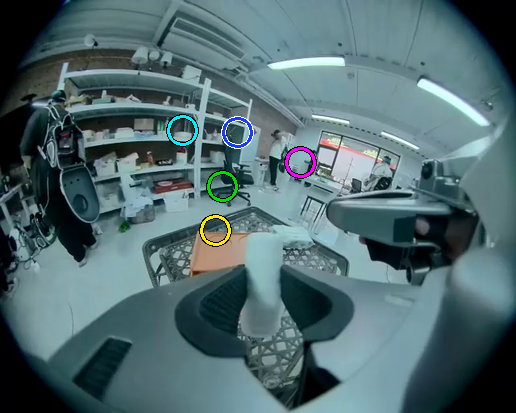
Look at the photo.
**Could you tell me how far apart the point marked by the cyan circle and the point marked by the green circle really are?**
1.37 meters

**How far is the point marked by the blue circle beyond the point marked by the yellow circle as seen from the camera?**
1.85 meters

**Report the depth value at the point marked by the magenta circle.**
4.94 meters

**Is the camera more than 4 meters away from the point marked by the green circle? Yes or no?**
no

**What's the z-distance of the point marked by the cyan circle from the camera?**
1.85 meters

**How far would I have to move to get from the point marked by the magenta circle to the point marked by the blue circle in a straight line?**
3.41 meters

